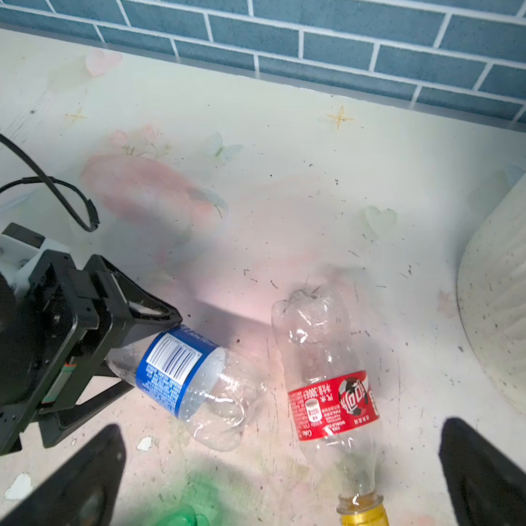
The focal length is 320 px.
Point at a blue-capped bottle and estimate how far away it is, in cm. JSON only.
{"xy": [193, 374], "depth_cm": 22.7}
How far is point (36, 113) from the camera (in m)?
0.41
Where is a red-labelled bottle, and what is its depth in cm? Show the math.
Location: (332, 404)
Opposite edges: (293, 420), (373, 399)
Span in pixels = √((373 − 293)² + (420 − 399)²) = 83 px
Real span ≈ 5.7 cm
Distance from the camera = focal length × real span ÷ span in pixels = 320 × 5.7 ÷ 83 = 22.0 cm
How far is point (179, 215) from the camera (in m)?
0.34
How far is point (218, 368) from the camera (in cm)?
24.2
